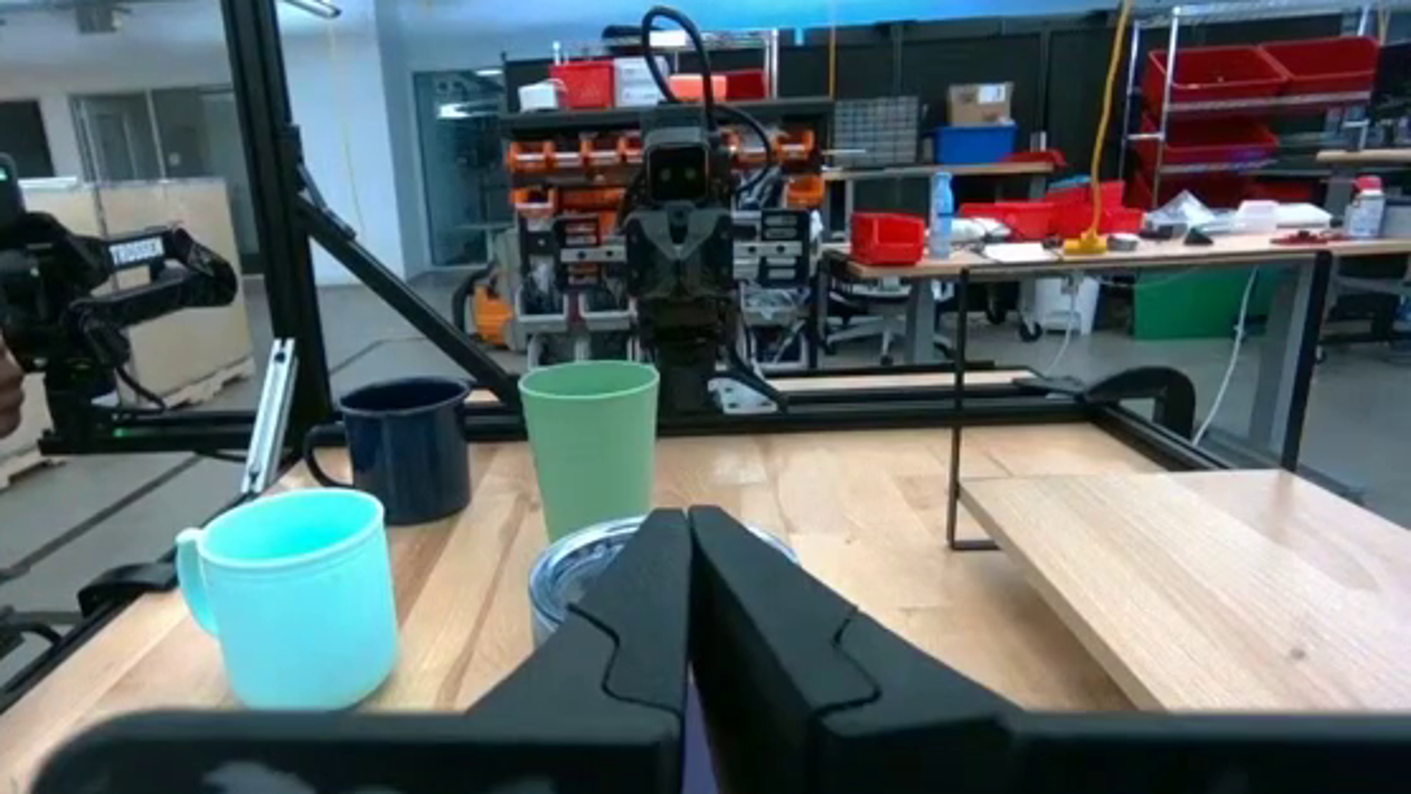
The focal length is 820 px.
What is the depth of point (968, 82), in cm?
441.4
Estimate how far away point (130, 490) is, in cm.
309.4
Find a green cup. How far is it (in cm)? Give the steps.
Position in the image: (590, 399)
Endpoints: (535, 456), (654, 433)
Size in pixels = √((654 - 535)² + (456 - 433)²) = 121 px
Physical size ≈ 7.2 cm
Distance from the camera = focal length · physical size / size in pixels = 820 · 7.2 / 121 = 48.8 cm
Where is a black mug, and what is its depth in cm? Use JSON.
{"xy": [387, 424], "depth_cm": 57.6}
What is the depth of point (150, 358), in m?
3.868
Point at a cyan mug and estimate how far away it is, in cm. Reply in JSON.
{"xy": [285, 561], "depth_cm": 35.5}
